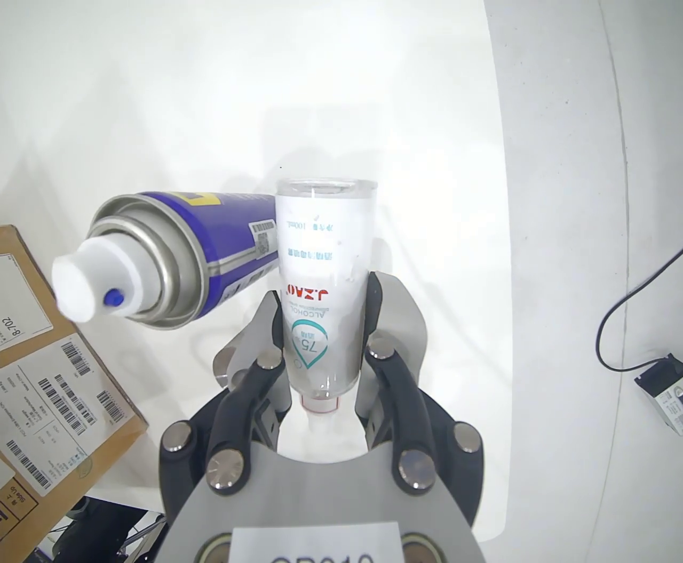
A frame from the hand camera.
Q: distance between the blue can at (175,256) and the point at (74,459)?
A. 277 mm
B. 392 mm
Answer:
A
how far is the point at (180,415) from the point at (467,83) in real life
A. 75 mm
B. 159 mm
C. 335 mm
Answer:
C
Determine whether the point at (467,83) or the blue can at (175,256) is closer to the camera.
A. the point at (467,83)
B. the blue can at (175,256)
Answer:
B
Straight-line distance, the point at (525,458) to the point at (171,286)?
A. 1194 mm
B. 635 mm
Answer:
A
